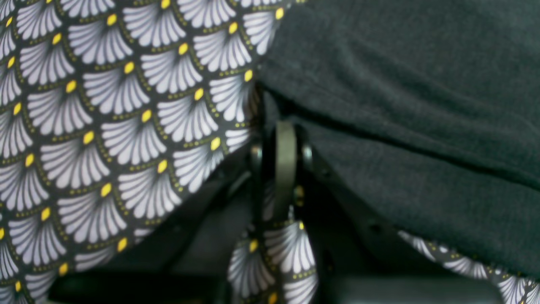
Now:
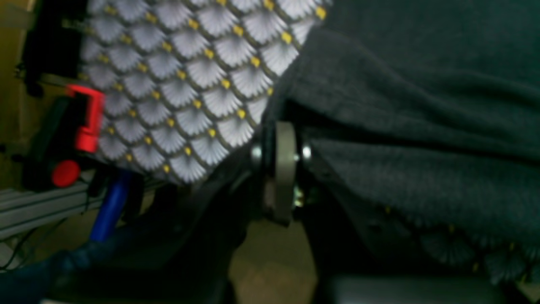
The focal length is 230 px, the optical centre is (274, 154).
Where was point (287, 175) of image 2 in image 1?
moved
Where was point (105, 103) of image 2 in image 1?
out of view
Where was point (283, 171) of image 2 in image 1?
moved
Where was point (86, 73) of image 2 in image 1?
out of view
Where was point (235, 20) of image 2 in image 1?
[58, 247]
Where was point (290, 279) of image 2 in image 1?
out of view
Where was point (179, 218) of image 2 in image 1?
on the gripper
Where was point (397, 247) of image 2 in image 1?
on the gripper
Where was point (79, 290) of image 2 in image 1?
on the gripper
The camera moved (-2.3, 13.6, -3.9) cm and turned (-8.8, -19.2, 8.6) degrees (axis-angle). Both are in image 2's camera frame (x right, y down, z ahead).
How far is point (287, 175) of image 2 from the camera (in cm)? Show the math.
Match in image 1: it moved, so can't triangulate
Estimated depth ≈ 9.5 cm
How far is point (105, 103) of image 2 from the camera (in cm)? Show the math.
Match in image 1: out of view, so can't triangulate
Estimated depth ≈ 20.4 cm
